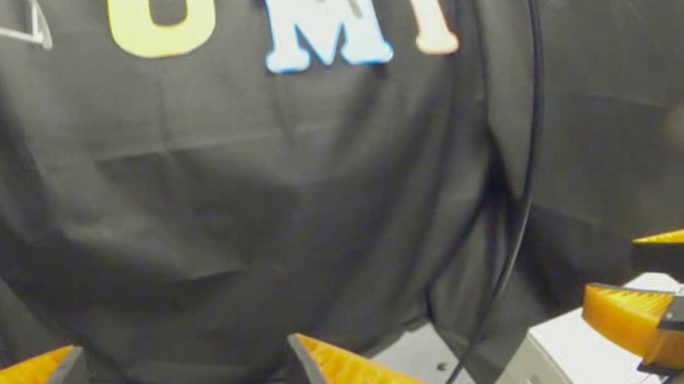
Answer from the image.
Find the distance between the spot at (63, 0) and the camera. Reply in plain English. The camera is separated from the spot at (63, 0) by 726 mm.
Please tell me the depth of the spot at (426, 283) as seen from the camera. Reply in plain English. The depth of the spot at (426, 283) is 1429 mm.
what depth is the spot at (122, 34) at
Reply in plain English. In camera coordinates, the spot at (122, 34) has a depth of 813 mm.
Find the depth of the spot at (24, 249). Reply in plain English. Along the camera's viewing axis, the spot at (24, 249) is 786 mm out.
